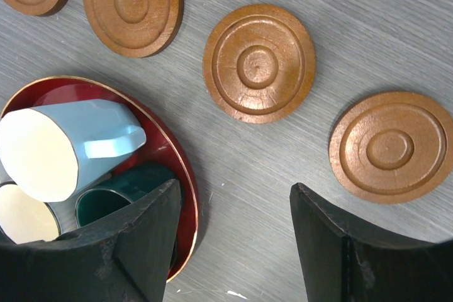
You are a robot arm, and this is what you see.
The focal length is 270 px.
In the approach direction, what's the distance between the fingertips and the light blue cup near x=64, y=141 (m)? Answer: 0.062 m
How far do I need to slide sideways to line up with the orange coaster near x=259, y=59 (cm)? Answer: 2.2 cm to the right
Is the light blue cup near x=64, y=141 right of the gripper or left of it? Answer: left
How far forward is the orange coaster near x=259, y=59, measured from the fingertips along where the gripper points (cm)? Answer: 15.6 cm
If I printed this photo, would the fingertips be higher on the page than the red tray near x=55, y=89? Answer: no
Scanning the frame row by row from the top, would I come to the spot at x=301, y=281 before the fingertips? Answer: no
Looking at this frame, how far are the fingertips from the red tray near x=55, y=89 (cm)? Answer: 30.4 cm
